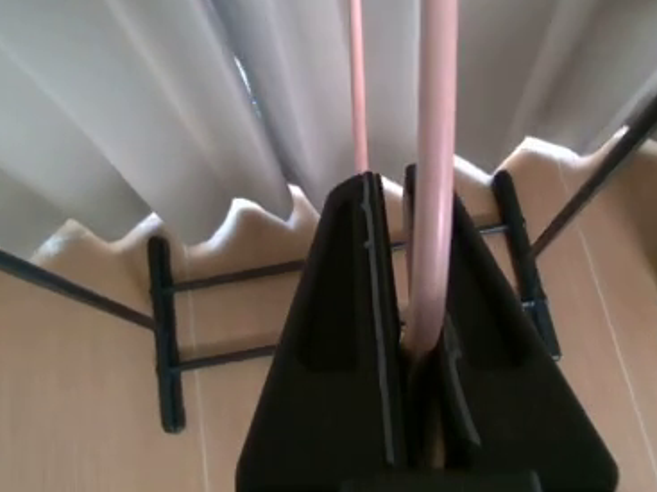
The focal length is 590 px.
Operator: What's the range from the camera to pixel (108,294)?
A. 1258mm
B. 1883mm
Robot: A. 1258mm
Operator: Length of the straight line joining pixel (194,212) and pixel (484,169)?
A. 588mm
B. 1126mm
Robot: A. 588mm
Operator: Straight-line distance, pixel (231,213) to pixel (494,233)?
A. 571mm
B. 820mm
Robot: A. 571mm
